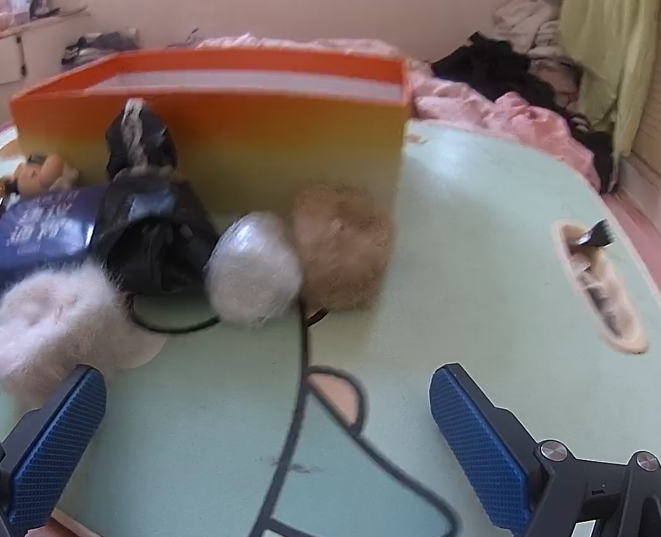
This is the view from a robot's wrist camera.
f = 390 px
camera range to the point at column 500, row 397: 0.13m
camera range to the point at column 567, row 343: 0.15m
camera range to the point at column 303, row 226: 0.14m
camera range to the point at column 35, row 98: 0.16m
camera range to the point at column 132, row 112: 0.14m
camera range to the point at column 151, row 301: 0.15m
